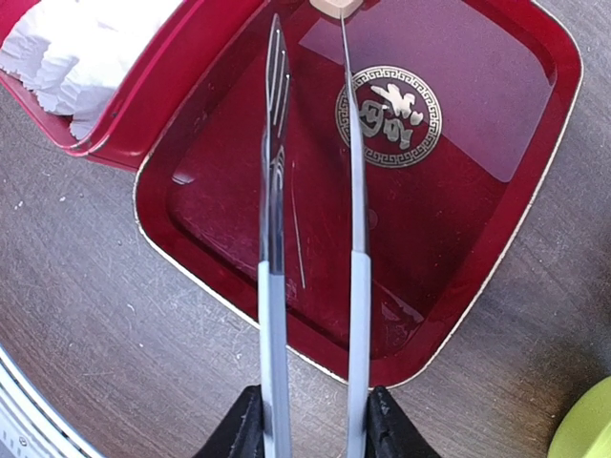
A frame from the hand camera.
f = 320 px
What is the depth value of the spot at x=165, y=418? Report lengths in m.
0.164 m
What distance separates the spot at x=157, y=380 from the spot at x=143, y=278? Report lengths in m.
0.063 m
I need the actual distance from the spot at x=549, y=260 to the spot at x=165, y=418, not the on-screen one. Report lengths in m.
0.250 m
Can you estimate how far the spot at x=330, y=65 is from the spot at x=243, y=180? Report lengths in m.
0.076 m
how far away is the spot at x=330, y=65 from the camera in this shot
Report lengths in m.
0.156 m
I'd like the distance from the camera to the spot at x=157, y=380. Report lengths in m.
0.164 m
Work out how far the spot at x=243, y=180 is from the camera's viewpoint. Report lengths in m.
0.158 m
